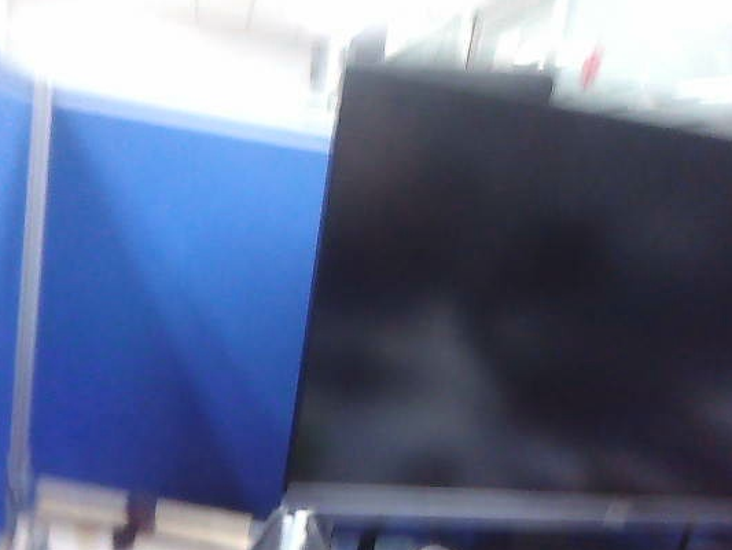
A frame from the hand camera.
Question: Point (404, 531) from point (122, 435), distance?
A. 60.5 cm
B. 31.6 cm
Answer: B

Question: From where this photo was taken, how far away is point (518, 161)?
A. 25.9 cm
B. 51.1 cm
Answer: B

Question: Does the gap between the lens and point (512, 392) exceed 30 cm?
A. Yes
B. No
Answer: A

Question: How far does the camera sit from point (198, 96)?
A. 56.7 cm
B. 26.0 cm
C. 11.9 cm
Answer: A

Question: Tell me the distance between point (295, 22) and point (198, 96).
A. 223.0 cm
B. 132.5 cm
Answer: A

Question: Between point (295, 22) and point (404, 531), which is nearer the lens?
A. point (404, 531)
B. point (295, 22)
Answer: A

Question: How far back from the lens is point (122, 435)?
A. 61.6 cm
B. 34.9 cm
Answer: A

